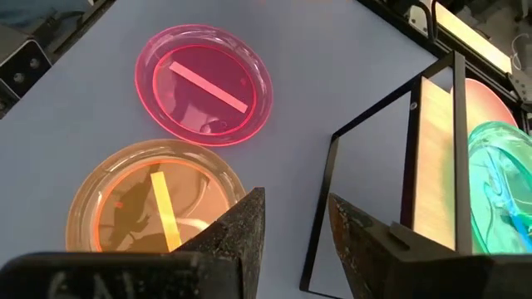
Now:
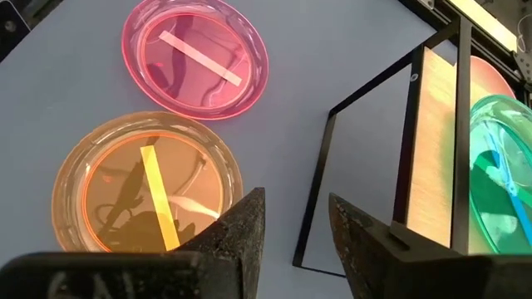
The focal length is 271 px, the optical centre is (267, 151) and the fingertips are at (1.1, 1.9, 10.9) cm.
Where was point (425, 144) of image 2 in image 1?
[426, 169]
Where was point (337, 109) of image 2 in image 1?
[340, 132]
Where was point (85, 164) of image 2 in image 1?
[97, 192]
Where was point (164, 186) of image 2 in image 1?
[173, 210]
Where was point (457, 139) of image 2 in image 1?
[457, 165]
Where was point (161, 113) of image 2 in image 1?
[172, 141]
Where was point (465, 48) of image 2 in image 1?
[460, 80]
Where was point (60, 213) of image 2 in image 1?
[73, 240]
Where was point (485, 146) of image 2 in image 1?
[484, 170]
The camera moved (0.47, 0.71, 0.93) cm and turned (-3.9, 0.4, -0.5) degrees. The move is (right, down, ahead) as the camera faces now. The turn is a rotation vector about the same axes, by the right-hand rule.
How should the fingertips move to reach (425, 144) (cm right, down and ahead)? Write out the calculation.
Match in image 1: (426, 169)
Lens distortion: small
Corrected for the turn = (426, 169) rotated by (3.9, -0.4, 0.5) degrees = (423, 152)
Disparity in y = 152 - 144 = 8 px, too small to triangulate
Estimated depth ~ 19.8 cm
Right of the camera ~ 11.7 cm
Down from the camera ~ -0.5 cm
From the fingertips = (right, down, depth) - fingertips = (11.7, -0.5, 19.8) - (1.1, 1.9, 10.9) = (10.6, -2.4, 8.9) cm
Between the fingers? no
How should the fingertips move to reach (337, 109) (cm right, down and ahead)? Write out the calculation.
Match in image 1: (340, 132)
Lens distortion: small
Corrected for the turn = (340, 132) rotated by (3.9, -0.4, 0.5) degrees = (339, 114)
Disparity in y = 114 - 109 = 5 px, too small to triangulate
Estimated depth ~ 34.7 cm
Right of the camera = (x - centre x) * depth / focal length = (337 - 267) * 34.7 / 271 = 9.0 cm
Down from the camera = (y - centre y) * depth / focal length = (109 - 151) * 34.7 / 271 = -5.4 cm
From the fingertips = (right, down, depth) - fingertips = (9.0, -5.4, 34.7) - (1.1, 1.9, 10.9) = (7.9, -7.3, 23.8) cm
Between the fingers? no
